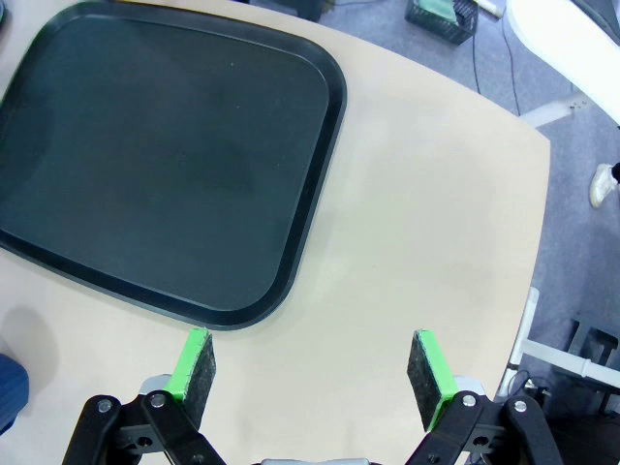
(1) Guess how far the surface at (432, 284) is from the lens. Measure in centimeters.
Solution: 32.2
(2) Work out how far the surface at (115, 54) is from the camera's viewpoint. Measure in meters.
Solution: 0.268
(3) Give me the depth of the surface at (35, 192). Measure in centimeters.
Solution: 25.6
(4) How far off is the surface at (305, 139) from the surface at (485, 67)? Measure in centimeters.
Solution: 149.4
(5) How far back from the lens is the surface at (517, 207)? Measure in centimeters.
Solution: 34.2
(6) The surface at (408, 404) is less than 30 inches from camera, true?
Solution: yep
